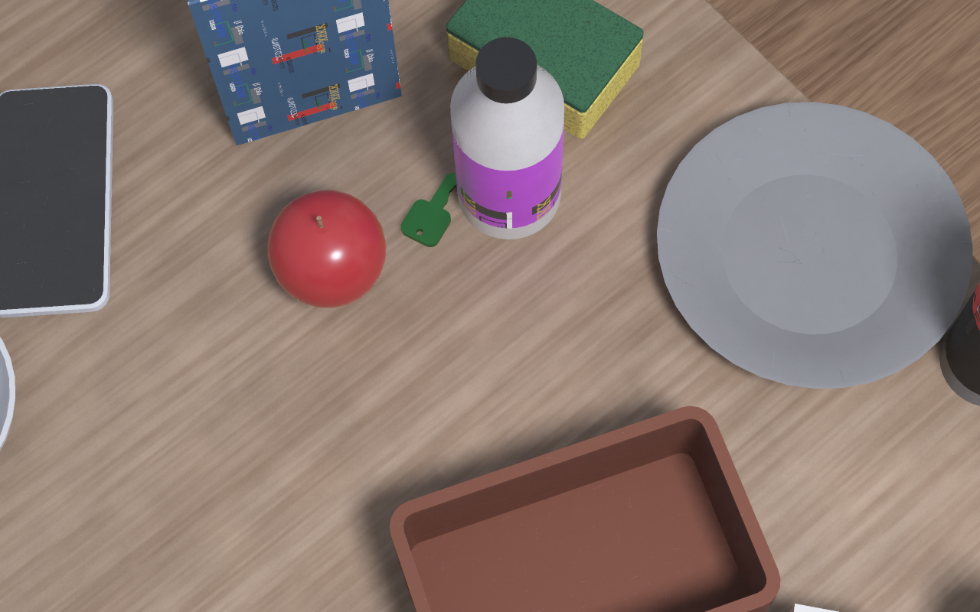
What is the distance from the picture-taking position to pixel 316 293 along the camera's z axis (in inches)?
36.09

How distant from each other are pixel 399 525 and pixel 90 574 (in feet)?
0.579

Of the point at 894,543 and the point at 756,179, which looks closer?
the point at 894,543

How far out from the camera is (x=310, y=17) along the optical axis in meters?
0.899

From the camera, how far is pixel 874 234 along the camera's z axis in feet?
3.154

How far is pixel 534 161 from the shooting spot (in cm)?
88.7

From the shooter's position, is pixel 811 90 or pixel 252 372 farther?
pixel 811 90

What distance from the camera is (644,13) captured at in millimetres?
1022

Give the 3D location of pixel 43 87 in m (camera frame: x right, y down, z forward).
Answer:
(-0.259, -0.127, 1.004)

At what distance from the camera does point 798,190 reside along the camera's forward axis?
0.972 m

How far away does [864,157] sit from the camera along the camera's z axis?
97.1cm

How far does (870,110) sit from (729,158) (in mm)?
841

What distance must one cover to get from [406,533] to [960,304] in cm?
32.2

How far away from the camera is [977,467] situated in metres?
0.914

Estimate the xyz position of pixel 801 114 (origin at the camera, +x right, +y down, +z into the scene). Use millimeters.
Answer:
(175, -108, 973)

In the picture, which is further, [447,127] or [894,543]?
[447,127]

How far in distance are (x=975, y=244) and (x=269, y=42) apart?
99.8cm
